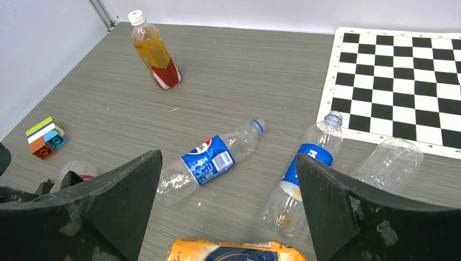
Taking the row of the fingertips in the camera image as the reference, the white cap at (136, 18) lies above it.
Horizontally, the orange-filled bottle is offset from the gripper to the left.
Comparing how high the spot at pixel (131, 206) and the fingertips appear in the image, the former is lower.
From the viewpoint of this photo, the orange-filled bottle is 0.493 m away.
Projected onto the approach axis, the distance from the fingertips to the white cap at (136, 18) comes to 0.388 m.
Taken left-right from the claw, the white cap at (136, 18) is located 0.189 m left.
